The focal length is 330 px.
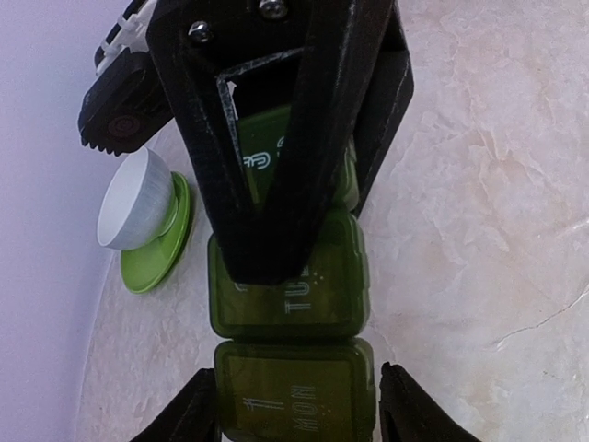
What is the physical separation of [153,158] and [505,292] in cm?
32.2

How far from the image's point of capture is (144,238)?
1.033 feet

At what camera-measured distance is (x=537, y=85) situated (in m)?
0.161

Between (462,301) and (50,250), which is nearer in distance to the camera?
(462,301)

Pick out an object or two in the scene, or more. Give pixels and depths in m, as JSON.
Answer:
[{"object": "containers", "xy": [290, 304], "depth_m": 0.072}]

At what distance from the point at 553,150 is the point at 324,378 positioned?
18.1 centimetres

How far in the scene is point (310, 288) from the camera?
0.232 ft

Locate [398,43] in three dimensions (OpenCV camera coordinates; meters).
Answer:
(0.034, -0.058, 0.091)

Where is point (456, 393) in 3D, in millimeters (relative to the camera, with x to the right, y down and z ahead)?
(83, 89, 137)

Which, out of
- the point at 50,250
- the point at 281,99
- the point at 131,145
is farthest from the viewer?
the point at 50,250

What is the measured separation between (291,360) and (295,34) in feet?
0.256

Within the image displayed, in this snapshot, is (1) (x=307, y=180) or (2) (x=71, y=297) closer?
(1) (x=307, y=180)

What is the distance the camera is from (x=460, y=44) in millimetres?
209

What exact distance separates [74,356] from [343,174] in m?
0.570

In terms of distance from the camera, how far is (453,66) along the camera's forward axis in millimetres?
207

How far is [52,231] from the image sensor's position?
0.407m

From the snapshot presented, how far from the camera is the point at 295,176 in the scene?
6.5cm

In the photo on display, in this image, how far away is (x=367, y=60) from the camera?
0.204 ft
